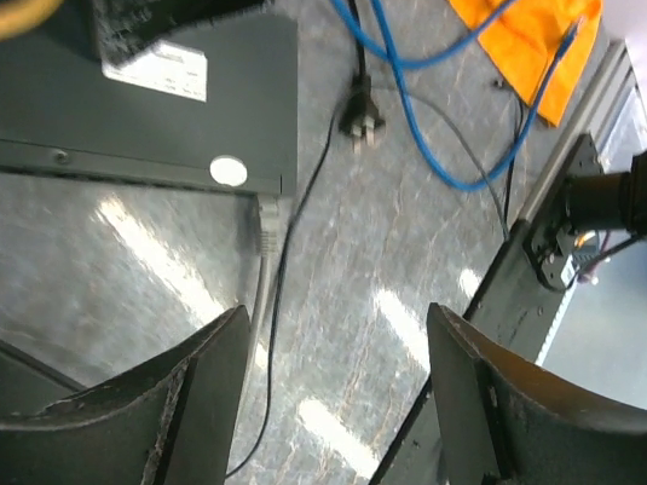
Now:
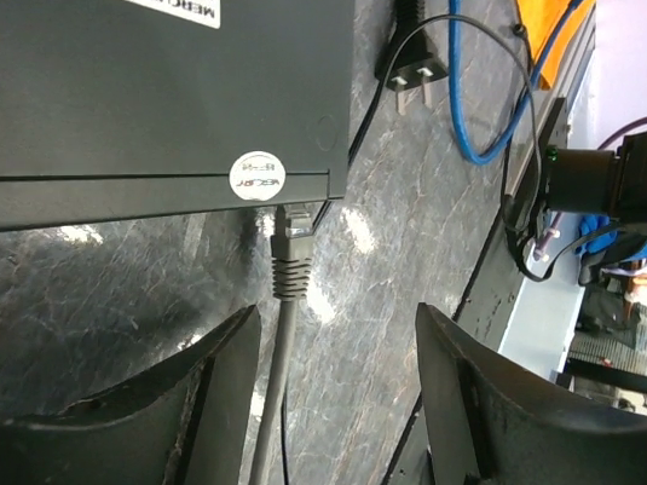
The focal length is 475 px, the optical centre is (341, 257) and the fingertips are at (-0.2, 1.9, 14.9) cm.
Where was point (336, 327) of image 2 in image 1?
[323, 300]
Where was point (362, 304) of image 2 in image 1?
[347, 287]
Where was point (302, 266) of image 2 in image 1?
[271, 240]
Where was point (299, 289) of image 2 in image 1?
[271, 250]
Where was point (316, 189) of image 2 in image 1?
[272, 186]
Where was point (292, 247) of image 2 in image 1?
[263, 223]
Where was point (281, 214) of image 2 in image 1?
[253, 205]
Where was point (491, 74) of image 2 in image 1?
[473, 120]
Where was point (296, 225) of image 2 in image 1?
[266, 209]
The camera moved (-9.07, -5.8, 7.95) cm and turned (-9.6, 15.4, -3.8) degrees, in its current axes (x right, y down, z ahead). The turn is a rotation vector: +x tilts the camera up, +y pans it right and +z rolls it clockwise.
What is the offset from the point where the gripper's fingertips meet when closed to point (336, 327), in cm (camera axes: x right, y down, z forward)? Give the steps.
Match in image 1: (323, 300)
Lens distortion: small
Without the rotation = (323, 300) rotated by (9.6, -15.4, 3.8) degrees = (190, 214)
Parallax in x = 190 - 336 = -146 px
Pixels from centre = 190 - 341 = -151 px
Depth = (focal length * move right - pixels from centre * move ahead) / parallax = (475 * (-9.07) - (-151) * 7.95) / (-146) = (-4308.25 - (-1200.45)) / (-146) = -3107.8 / (-146) = 21.3 cm
Right of the camera = (x - centre x) * depth / focal length = (336 - 341) * 21.3 / 475 = -0.2 cm
Down from the camera = (y - centre y) * depth / focal length = (327 - 257) * 21.3 / 475 = 3.1 cm
Offset = (right, down, depth) - fingertips = (-0.2, 3.1, 21.3) - (-0.2, 1.9, 14.9) = (0.0, 1.2, 6.4) cm
Is that point where the fingertips would close? no
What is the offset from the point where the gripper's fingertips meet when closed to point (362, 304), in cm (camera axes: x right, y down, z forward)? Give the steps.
Match in image 1: (347, 287)
Lens distortion: small
Without the rotation = (347, 287) rotated by (9.6, -15.4, 3.8) degrees = (217, 202)
Parallax in x = 217 - 362 = -145 px
Pixels from centre = 217 - 341 = -124 px
Depth = (focal length * move right - pixels from centre * move ahead) / parallax = (475 * (-9.07) - (-124) * 7.95) / (-145) = (-4308.25 - (-985.8)) / (-145) = -3322.45 / (-145) = 22.9 cm
Right of the camera = (x - centre x) * depth / focal length = (362 - 341) * 22.9 / 475 = 1.0 cm
Down from the camera = (y - centre y) * depth / focal length = (304 - 257) * 22.9 / 475 = 2.3 cm
Offset = (right, down, depth) - fingertips = (1.0, 2.3, 22.9) - (-0.2, 1.9, 14.9) = (1.2, 0.4, 8.0) cm
Is that point where the fingertips would close? no
